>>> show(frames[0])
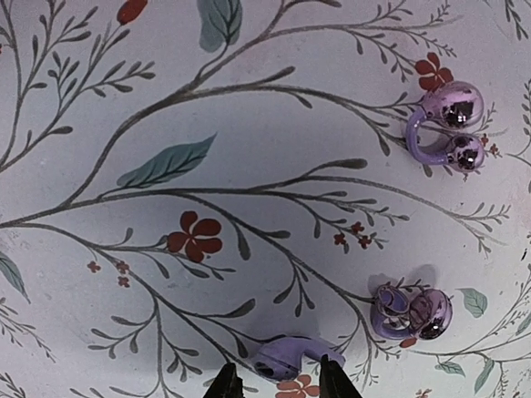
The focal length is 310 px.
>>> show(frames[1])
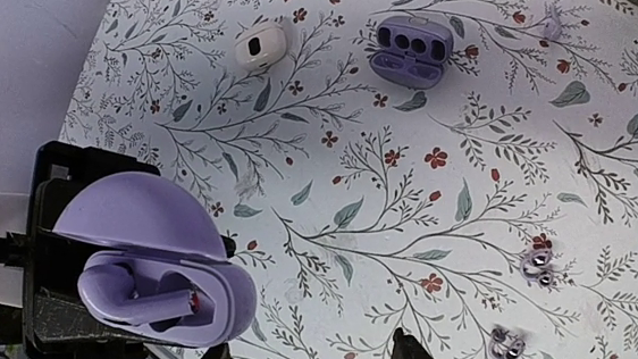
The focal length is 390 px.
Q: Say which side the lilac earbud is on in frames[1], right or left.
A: left
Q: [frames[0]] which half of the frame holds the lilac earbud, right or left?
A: right
